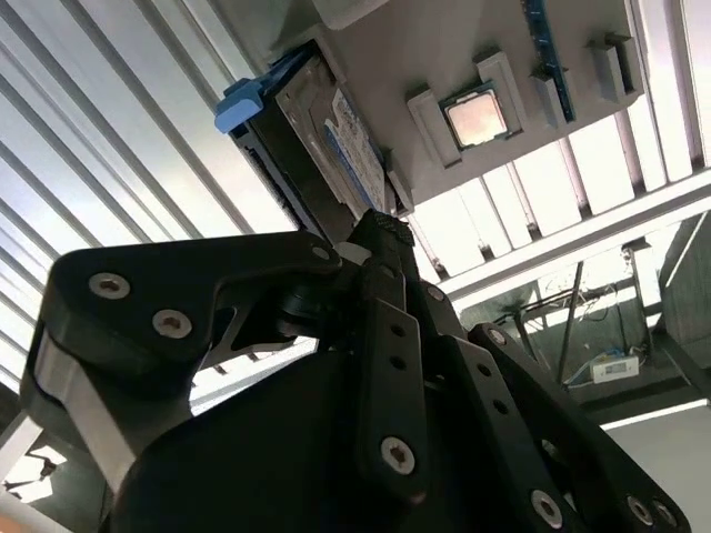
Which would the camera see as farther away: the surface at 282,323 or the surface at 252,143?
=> surface at 252,143
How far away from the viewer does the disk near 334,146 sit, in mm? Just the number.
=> 192
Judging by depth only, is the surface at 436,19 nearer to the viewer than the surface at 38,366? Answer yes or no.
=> no
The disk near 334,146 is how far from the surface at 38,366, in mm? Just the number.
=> 142
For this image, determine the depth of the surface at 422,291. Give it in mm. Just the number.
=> 123
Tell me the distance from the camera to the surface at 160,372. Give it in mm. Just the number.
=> 71
